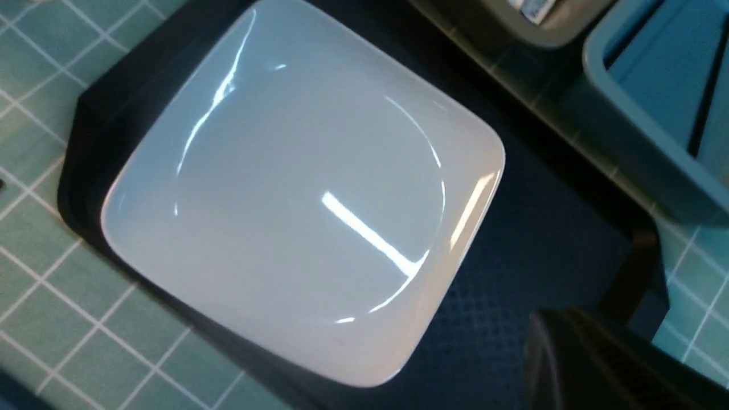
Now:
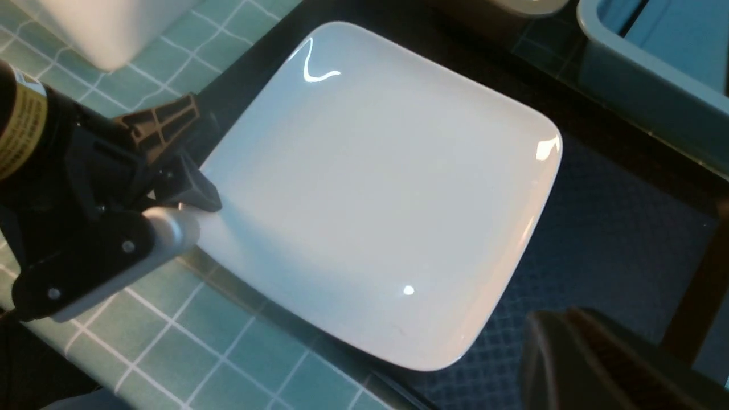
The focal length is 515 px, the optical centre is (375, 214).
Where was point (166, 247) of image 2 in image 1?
moved
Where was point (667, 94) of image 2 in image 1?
[645, 146]
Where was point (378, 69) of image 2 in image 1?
[358, 63]
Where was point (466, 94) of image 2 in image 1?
[447, 106]
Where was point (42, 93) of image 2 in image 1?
moved
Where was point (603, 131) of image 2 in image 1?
[574, 161]
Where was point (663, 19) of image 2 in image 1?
[652, 45]
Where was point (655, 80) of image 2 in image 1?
[638, 131]
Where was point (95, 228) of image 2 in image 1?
moved
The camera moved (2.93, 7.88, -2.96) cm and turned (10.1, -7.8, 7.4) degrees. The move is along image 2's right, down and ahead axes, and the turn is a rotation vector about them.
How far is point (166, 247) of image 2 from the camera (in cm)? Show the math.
In image 1: it moved, so can't triangulate
Depth ≈ 23.8 cm
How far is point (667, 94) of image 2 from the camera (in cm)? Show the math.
In image 1: (645, 146)
Lens distortion: small
Corrected for the turn = (645, 146) rotated by (-10.1, 7.8, -7.4) degrees = (731, 194)
Parallax in y = 194 - 94 = 100 px
Pixels from centre = 194 - 214 = -20 px
Depth = (focal length · move down - pixels from centre · move ahead) / parallax = (515 · 7.88 - (-20) · (-2.96)) / 100 = (4058.2 - 59.2) / 100 = 3999 / 100 = 40.0 cm
